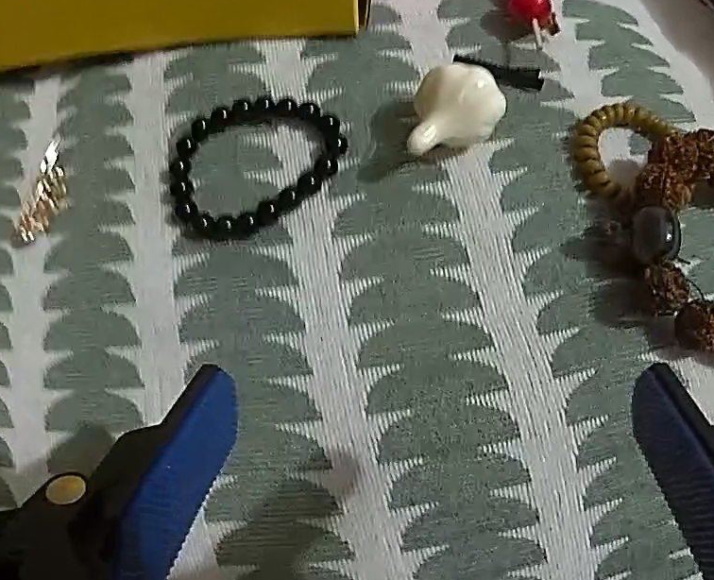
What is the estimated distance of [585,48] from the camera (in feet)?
0.789

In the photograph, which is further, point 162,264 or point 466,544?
point 162,264

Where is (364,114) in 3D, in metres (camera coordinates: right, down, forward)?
(0.002, -0.071, 0.230)

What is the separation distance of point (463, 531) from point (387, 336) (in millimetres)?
73

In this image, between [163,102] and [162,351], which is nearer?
[162,351]

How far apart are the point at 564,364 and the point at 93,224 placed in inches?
7.62

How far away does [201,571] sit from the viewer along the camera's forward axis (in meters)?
0.185

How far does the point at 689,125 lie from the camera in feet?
0.757

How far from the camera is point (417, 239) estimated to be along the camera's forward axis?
0.704 ft

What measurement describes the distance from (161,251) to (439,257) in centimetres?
10.8

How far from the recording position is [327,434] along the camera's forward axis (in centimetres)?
19.5

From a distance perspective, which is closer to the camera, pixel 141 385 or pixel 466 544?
pixel 466 544

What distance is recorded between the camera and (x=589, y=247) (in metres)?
0.208

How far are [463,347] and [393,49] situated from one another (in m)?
0.131

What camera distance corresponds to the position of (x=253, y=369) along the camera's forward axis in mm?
205

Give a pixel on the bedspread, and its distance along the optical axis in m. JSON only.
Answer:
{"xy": [445, 274], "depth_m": 0.210}

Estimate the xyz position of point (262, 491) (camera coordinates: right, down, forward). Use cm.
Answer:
(-3.4, 6.9, 19.1)

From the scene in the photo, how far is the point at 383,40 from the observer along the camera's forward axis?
0.782 feet

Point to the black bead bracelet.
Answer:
(256, 167)
